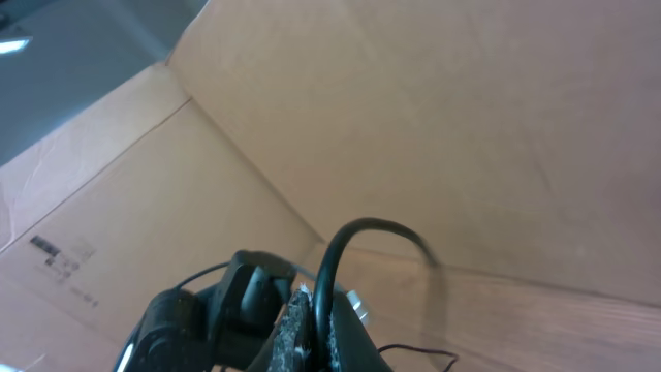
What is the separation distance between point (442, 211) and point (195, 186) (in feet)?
2.400

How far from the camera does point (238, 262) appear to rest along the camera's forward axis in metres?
0.341

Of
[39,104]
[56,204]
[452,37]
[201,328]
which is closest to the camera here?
[201,328]

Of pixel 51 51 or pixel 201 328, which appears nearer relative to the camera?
pixel 201 328

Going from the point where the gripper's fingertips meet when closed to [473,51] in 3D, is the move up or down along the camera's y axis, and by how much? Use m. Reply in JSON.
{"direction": "up", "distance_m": 0.187}

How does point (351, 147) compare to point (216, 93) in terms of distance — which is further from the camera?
point (216, 93)

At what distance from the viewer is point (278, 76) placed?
64.7 centimetres

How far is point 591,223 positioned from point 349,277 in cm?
65.8

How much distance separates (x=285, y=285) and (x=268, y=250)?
32.72 inches

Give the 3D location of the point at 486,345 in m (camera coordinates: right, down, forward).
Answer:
(0.293, 0.296, 0.611)

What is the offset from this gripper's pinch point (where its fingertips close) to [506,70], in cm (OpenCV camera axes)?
(20.1, -16.3, 27.9)

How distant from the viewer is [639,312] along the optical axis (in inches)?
19.99

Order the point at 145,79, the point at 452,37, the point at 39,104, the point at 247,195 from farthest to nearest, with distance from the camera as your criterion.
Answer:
the point at 39,104, the point at 247,195, the point at 145,79, the point at 452,37

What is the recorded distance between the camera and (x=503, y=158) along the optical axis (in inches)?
18.33

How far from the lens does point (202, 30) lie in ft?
2.233

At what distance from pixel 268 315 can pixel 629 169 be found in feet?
1.410

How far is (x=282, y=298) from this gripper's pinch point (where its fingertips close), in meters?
0.267

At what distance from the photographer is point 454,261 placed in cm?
74.9

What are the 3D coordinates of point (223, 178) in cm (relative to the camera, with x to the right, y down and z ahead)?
(-33.1, -2.0, 106.6)

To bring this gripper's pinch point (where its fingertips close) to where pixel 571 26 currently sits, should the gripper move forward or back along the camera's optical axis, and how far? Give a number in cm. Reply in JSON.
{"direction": "forward", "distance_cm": 21.3}

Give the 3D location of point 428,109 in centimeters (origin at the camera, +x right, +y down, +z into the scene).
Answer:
(14.5, -10.9, 48.1)

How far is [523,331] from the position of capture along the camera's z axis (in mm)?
591

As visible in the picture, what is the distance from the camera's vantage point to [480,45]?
371mm

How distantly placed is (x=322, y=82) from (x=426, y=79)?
19.6 cm

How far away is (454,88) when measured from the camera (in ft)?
1.412

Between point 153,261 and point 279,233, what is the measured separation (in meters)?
0.399
